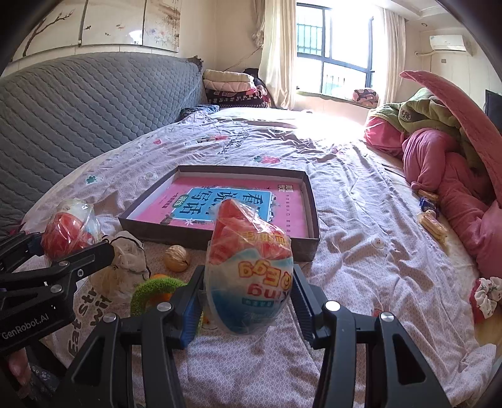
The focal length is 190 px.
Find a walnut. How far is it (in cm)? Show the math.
Pixel: (176, 257)
Edges: (176, 244), (176, 272)
Apparent span = 272 − 244 = 28 px
True span ≈ 3.4 cm
Distance from the camera = focal length × true span ÷ apparent span = 190 × 3.4 ÷ 28 = 23.1 cm
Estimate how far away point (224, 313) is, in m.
0.084
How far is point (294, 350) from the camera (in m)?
0.150
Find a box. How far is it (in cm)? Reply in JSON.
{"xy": [175, 211], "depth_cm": 32.8}
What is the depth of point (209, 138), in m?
0.678
